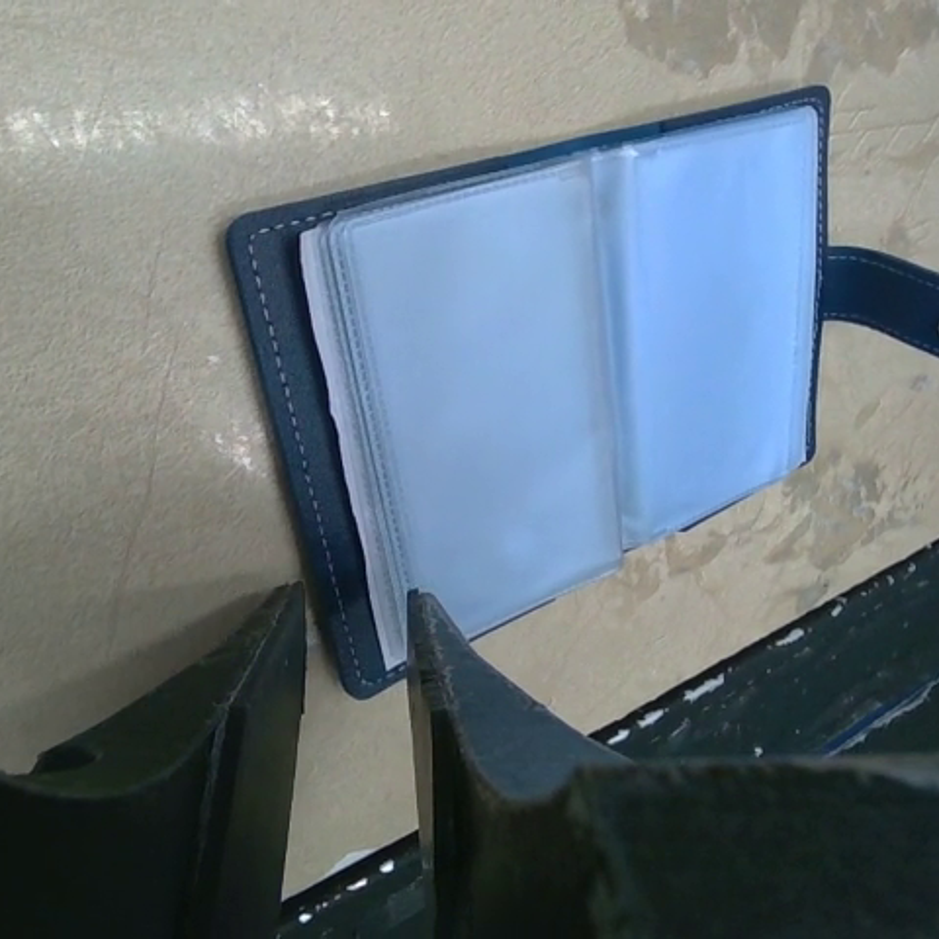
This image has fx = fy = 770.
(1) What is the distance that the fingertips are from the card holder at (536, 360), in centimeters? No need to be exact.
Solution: 6 cm.
